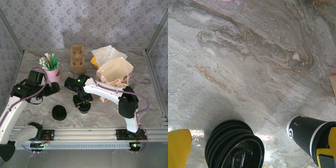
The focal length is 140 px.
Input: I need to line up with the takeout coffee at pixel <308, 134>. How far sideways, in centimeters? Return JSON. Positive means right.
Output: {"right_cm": 9.6}
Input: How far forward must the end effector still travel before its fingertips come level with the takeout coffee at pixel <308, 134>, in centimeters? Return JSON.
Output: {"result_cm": 12.9}
